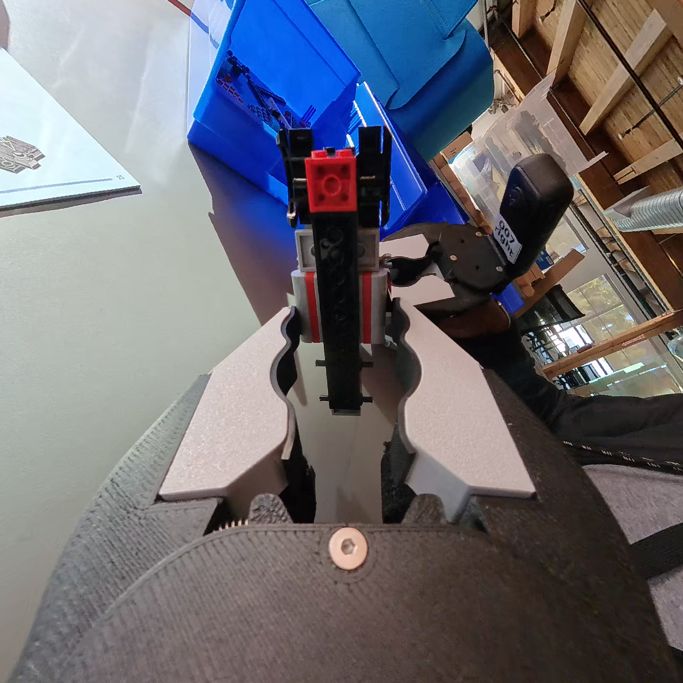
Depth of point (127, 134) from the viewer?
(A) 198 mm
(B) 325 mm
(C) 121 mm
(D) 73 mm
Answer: (A)
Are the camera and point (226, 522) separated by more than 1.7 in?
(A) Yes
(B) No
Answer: (A)
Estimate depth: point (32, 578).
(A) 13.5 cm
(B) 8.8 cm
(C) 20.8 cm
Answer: (B)
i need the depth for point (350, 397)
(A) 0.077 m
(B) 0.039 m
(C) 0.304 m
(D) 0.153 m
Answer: (D)
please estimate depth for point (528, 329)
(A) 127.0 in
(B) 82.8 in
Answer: (B)
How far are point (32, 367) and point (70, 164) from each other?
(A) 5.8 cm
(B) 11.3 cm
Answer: (B)
